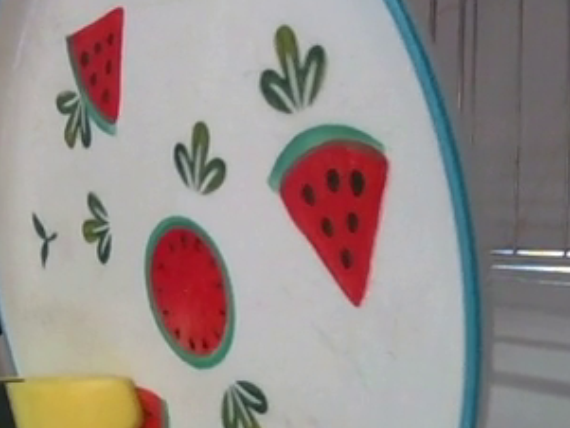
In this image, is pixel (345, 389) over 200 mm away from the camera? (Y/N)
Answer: N
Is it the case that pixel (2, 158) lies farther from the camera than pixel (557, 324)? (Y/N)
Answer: N
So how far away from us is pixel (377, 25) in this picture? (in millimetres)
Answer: 128
